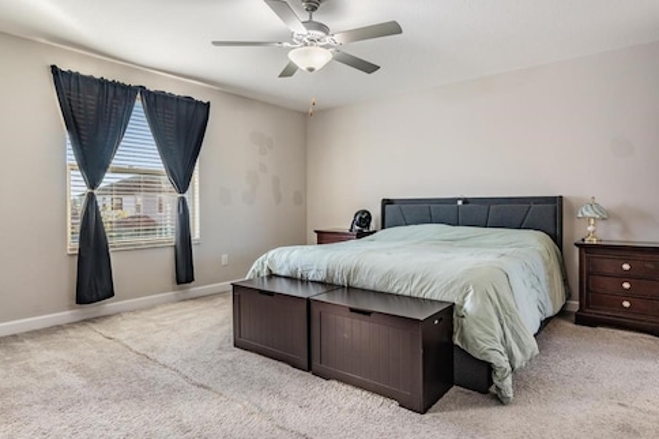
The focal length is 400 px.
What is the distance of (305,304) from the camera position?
8.56 feet

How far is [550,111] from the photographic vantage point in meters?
4.00

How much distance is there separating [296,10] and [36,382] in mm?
3007

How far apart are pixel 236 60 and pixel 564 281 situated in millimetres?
3842

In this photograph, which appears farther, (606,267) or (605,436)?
(606,267)

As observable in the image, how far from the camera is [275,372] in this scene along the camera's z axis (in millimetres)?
2621

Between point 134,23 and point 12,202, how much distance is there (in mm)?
1834

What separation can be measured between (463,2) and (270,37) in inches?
62.0

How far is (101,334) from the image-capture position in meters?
3.48

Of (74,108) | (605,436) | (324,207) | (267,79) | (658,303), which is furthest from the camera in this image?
(324,207)

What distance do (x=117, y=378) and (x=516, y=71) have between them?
14.7 feet

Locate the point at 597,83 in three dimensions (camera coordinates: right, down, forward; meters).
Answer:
(2.56, -1.29, 3.74)

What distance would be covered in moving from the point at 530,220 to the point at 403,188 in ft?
5.30

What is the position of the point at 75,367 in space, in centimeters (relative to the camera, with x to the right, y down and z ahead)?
(-170, 99, 279)

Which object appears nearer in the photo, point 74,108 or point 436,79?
point 74,108

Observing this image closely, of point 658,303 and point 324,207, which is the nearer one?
point 658,303

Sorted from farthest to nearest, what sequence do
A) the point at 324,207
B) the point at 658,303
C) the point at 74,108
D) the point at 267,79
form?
the point at 324,207 → the point at 267,79 → the point at 74,108 → the point at 658,303

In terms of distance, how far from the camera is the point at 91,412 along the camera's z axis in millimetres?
2183

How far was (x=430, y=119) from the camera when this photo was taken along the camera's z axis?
486cm

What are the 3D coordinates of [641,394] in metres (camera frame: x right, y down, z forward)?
(1.73, 0.97, 2.19)

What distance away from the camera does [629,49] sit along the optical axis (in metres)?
3.57

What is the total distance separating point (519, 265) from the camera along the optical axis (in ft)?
9.17

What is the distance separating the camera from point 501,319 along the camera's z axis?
7.37 feet
